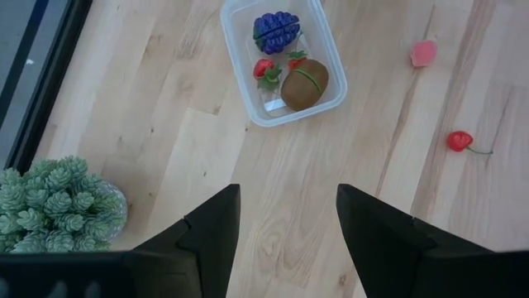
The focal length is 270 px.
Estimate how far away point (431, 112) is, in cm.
34.7
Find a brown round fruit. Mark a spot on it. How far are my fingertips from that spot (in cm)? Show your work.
Where the fingertips would meet: at (291, 198), depth ~ 11.0 cm
Brown round fruit: at (304, 83), depth ~ 31.8 cm
Forward = object depth - fingertip depth = 31.8 - 11.0 = 20.8 cm
Right of the fingertips ~ 3.5 cm
Down from the fingertips ~ -10.0 cm
Distance = sqrt(forward**2 + right**2 + down**2) = sqrt(20.8**2 + 3.5**2 + (-10.0)**2) = 23.3 cm
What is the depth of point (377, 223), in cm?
7.4
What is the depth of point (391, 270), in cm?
6.8
